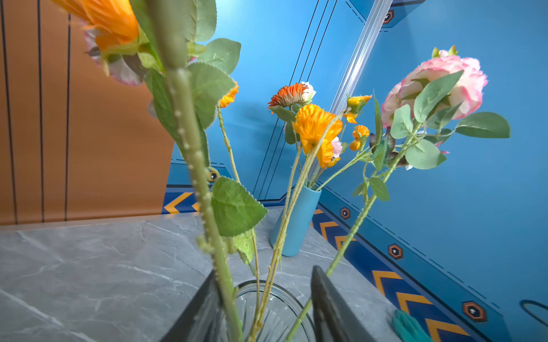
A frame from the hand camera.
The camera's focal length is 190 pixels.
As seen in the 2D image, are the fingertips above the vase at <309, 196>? no
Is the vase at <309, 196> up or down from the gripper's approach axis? down
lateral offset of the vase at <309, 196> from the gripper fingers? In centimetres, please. right 12.1 centimetres
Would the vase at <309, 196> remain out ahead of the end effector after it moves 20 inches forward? no
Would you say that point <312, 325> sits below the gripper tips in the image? yes
